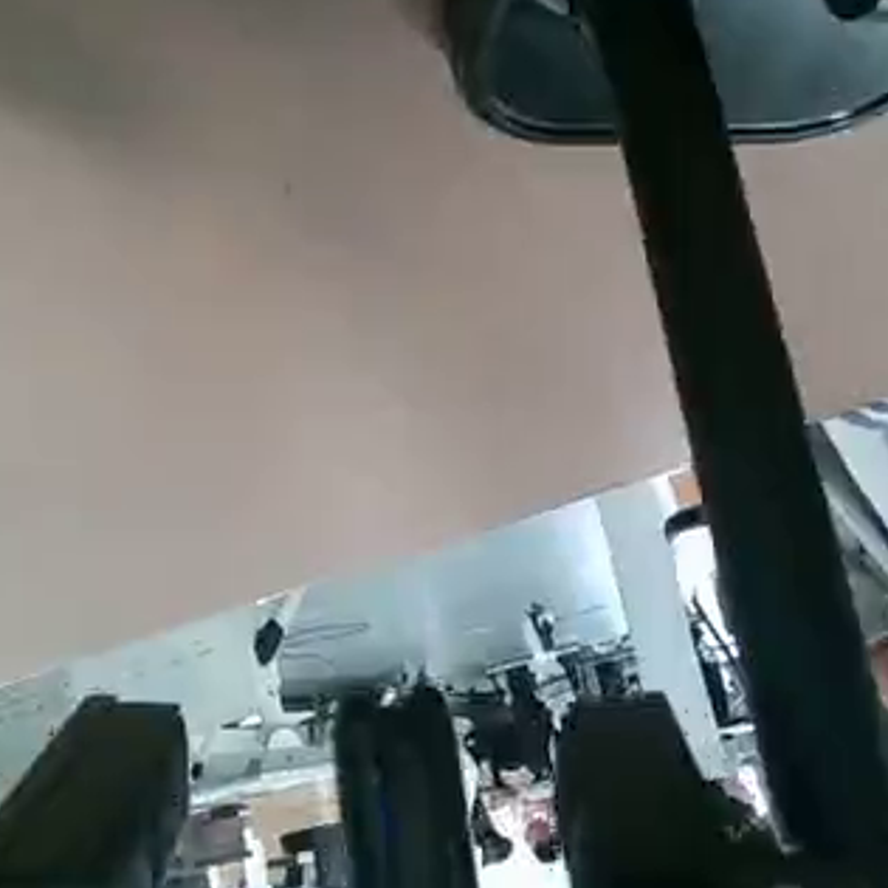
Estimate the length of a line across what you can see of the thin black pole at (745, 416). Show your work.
Real span ≈ 1.8 cm
Opposite edges: (688, 431), (800, 403)
Span in pixels = √((800 − 688)² + (431 − 403)²) = 115 px
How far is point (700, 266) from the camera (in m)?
0.179
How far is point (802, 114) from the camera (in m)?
0.260
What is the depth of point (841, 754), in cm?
15.0
